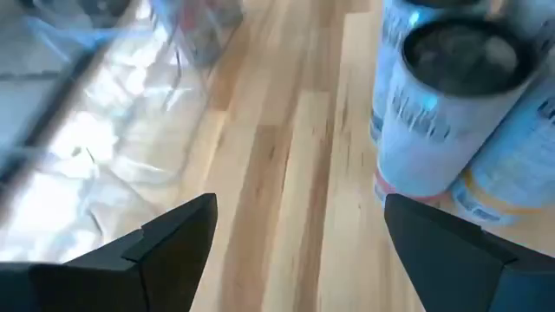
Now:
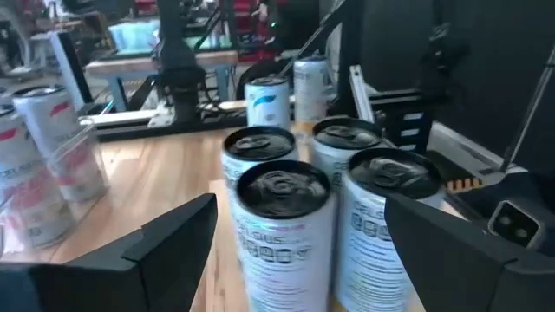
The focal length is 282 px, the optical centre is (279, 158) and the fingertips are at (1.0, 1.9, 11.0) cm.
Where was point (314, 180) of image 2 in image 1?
[508, 48]
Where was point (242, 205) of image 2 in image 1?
[405, 69]
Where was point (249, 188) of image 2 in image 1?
[418, 46]
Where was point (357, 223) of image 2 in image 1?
[553, 111]
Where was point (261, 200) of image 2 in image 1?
[430, 65]
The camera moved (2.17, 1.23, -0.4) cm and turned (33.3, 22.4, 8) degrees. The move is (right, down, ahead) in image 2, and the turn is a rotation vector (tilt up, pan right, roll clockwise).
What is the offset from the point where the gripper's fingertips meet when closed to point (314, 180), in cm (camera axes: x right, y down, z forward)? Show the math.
Match in image 1: (508, 48)
Lens distortion: small
With the camera's turn undone = (508, 48) rotated by (-33.3, -22.4, -8) degrees = (352, 206)
Shift in x = 352 - 314 = 38 px
Pixels from centre = 352 - 279 = 73 px
Depth = (focal length · move right - pixels from centre · move ahead) / shift = (282 · 2.17 - 73 · (-0.4)) / 38 = (611.94 - (-29.2)) / 38 = 641.14 / 38 = 16.9 cm
Right of the camera = (x - centre x) · depth / focal length = (314 - 279) · 16.9 / 282 = 2.1 cm
Down from the camera = (y - centre y) · depth / focal length = (180 - 158) · 16.9 / 282 = 1.3 cm
Offset = (right, down, depth) - fingertips = (2.1, 1.3, 16.9) - (1.0, 1.9, 11.0) = (1.1, -0.6, 5.9) cm
Between the fingers? no
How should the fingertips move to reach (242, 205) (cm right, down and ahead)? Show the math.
Match in image 1: (405, 69)
Lens distortion: small
With the camera's turn undone = (405, 69) rotated by (-33.3, -22.4, -8) degrees = (283, 232)
Shift in x = 283 - 242 = 41 px
Pixels from centre = 283 - 279 = 4 px
Depth = (focal length · move right - pixels from centre · move ahead) / shift = (282 · 2.17 - 4 · (-0.4)) / 41 = (611.94 - (-1.6)) / 41 = 613.54 / 41 = 15.0 cm
Right of the camera = (x - centre x) · depth / focal length = (242 - 279) · 15.0 / 282 = -2.0 cm
Down from the camera = (y - centre y) · depth / focal length = (205 - 158) · 15.0 / 282 = 2.5 cm
Offset = (right, down, depth) - fingertips = (-2.0, 2.5, 15.0) - (1.0, 1.9, 11.0) = (-3.0, 0.6, 4.0) cm
Between the fingers? no
